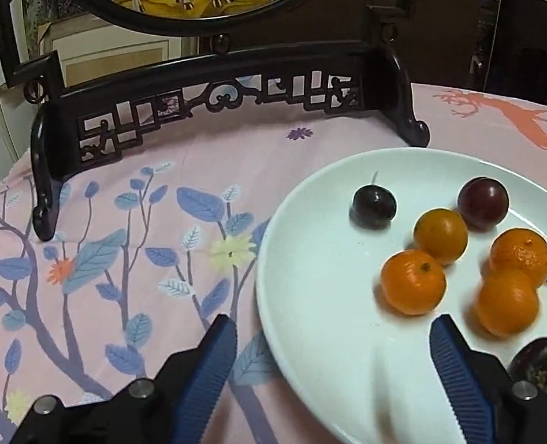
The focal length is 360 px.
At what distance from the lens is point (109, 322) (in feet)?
0.671

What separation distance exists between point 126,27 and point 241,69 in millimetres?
117

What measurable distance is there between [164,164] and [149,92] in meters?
0.070

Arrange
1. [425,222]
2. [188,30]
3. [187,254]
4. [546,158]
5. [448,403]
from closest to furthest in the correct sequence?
[448,403] → [425,222] → [187,254] → [188,30] → [546,158]

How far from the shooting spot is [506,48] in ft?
2.571

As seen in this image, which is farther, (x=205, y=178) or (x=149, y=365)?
(x=205, y=178)

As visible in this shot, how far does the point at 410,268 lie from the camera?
0.179m

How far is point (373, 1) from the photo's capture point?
2.807 ft

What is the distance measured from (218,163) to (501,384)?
11.56 inches

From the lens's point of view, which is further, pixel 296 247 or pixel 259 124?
pixel 259 124

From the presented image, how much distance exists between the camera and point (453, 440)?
0.435 feet

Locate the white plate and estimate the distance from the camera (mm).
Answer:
[326, 323], 189 mm

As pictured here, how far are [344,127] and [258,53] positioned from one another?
12.4cm

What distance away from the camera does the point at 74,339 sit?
19.5 centimetres

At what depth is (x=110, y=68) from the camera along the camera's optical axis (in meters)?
1.017

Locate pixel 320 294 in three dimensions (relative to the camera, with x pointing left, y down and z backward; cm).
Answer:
(-2.7, 4.2, -20.3)

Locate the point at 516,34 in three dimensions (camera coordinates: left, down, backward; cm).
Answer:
(-67.7, -55.8, -74.3)

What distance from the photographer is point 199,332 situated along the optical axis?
198 mm
